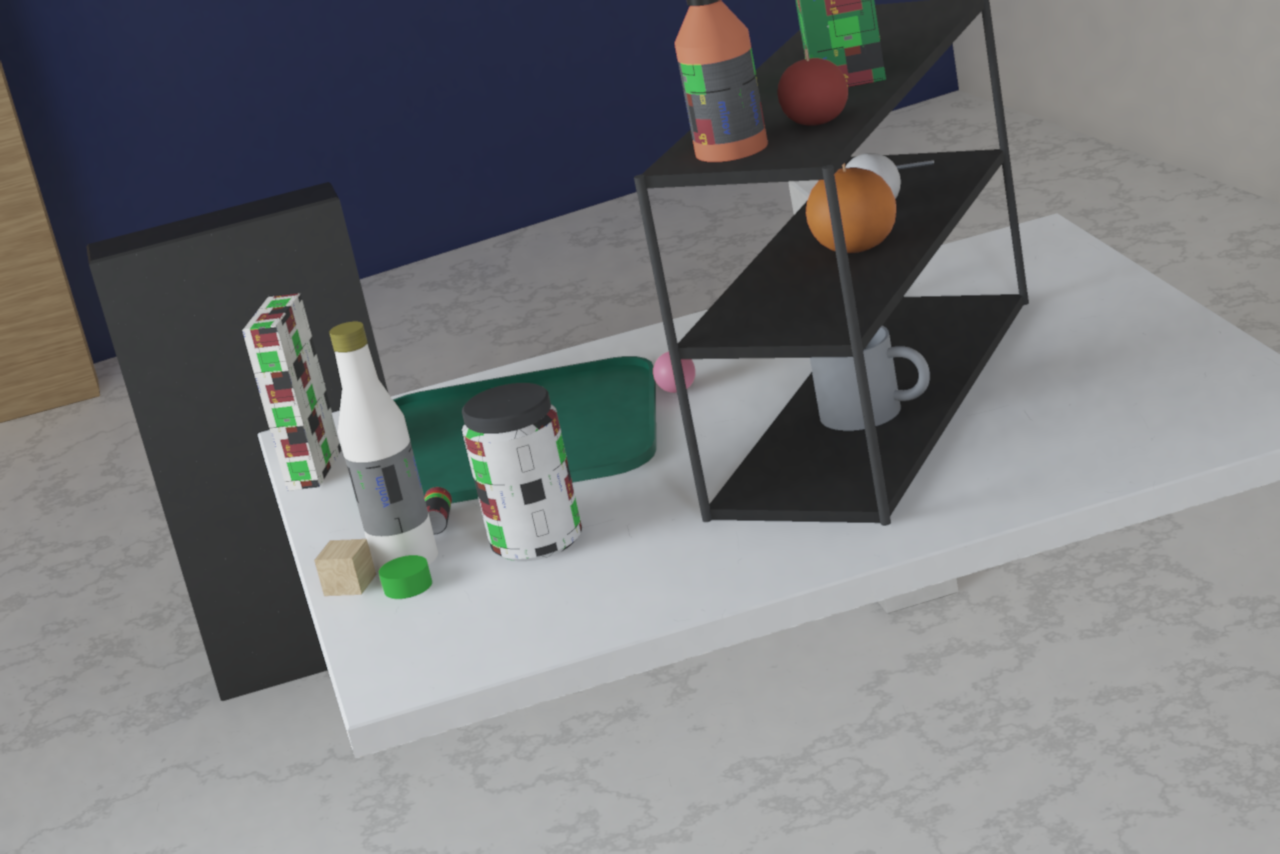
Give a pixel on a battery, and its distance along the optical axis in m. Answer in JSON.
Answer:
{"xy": [438, 508], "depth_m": 2.170}

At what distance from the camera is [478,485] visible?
2076 mm

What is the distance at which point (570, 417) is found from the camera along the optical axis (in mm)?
2362

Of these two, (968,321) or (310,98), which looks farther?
(310,98)

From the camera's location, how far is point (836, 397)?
2.177 meters

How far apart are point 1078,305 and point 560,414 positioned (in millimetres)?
540

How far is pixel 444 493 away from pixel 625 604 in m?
0.296

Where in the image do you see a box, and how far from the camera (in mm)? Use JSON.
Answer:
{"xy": [292, 391], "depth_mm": 2286}

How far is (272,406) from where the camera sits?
229.6 cm

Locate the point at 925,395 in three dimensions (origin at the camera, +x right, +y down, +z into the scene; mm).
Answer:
(272, -30, 2227)

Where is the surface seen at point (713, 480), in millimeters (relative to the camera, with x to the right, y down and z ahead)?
(68, 50, 2170)

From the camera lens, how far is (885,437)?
215.8cm

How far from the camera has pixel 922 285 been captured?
8.261ft

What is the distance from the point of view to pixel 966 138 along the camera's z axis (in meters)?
5.840

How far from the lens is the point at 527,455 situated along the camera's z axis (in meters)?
2.042

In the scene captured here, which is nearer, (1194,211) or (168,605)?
(168,605)

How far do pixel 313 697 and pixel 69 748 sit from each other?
40.8 centimetres

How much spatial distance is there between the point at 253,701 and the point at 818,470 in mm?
1955

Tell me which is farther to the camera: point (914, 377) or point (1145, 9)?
point (1145, 9)
